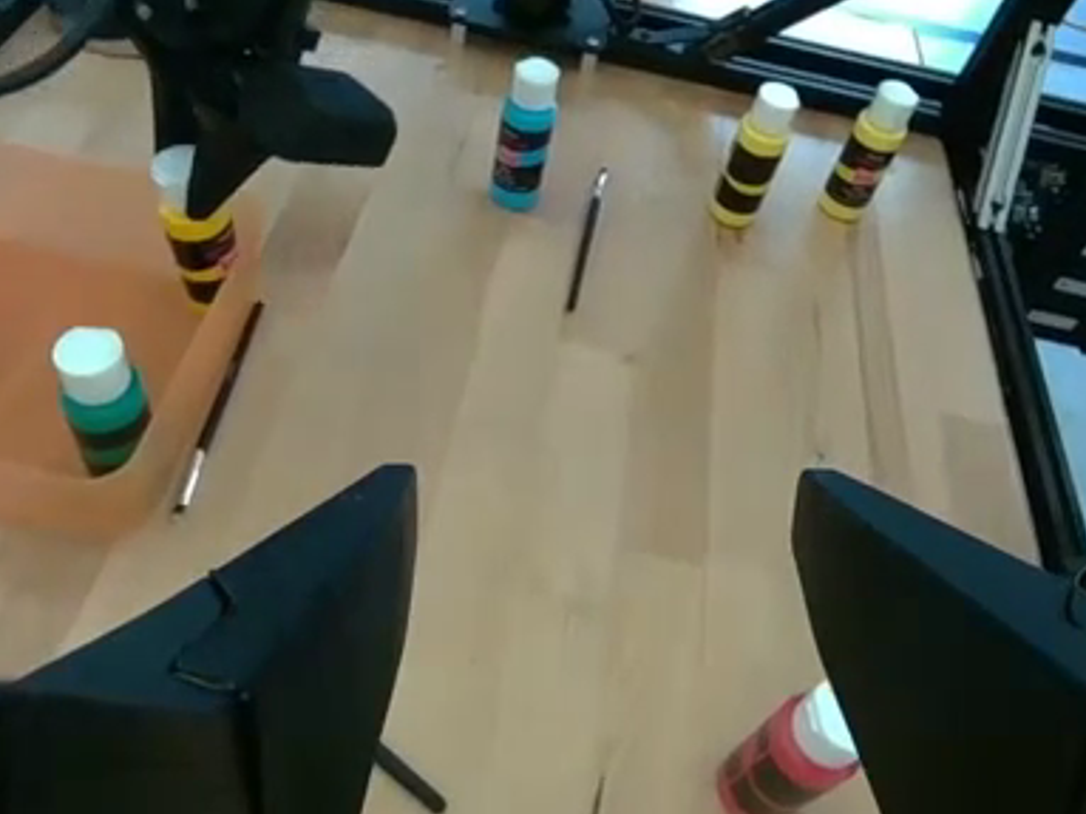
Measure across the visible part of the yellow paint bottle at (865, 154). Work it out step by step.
Actual size ≈ 10.3 cm
Edges: (831, 216), (907, 83)
Apparent size = √((907 − 831)² + (216 − 83)²) = 153 px
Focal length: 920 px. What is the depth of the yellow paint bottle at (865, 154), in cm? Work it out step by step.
Distance = focal length × actual size / apparent size = 920 × 10.3 / 153 = 61.9 cm
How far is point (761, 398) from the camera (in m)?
0.544
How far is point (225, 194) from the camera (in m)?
0.438
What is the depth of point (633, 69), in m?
0.750
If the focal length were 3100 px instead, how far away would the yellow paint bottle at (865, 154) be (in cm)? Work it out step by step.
Distance = focal length × actual size / apparent size = 3100 × 10.3 / 153 = 208.7 cm
